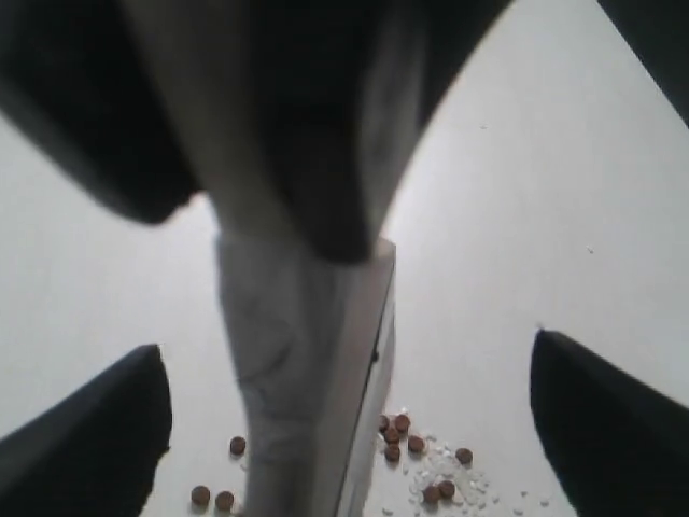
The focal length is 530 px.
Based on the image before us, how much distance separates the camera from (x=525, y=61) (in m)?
0.533

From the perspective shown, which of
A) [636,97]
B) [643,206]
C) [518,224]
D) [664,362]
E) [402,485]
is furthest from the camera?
[636,97]

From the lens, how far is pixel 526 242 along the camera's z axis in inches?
14.23

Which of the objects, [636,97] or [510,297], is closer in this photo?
[510,297]

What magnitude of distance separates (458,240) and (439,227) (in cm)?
1.5

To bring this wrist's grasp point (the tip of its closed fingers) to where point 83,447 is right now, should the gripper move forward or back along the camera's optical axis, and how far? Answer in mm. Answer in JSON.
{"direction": "back", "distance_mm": 37}

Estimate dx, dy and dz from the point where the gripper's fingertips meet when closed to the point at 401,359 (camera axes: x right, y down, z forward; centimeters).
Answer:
(3.0, 3.5, 16.5)

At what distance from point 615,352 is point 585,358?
24.6 centimetres

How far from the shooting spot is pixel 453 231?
1.169 feet

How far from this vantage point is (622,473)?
84 mm

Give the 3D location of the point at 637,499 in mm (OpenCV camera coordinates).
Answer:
(44, 39, 80)

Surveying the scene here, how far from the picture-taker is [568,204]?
1.300 ft

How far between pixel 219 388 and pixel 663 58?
1.969 feet

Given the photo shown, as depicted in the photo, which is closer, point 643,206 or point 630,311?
point 630,311

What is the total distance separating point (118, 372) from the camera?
102 mm

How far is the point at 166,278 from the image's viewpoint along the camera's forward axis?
293 millimetres

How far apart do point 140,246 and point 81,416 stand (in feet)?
0.758

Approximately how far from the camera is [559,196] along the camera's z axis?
0.400 m

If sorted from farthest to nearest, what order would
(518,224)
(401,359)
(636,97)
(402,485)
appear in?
(636,97), (518,224), (401,359), (402,485)

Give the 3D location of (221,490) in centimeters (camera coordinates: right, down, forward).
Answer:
(-5.2, 10.9, 22.8)

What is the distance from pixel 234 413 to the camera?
9.84 inches

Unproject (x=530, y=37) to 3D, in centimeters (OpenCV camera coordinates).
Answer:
(20.1, -21.2, 57.3)

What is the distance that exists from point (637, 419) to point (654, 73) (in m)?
0.597

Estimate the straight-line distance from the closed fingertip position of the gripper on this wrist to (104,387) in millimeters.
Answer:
50

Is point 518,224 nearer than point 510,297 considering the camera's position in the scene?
No

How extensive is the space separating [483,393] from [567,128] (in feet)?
0.924

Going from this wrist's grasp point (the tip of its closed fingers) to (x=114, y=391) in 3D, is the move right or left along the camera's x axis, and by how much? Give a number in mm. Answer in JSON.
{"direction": "left", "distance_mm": 42}
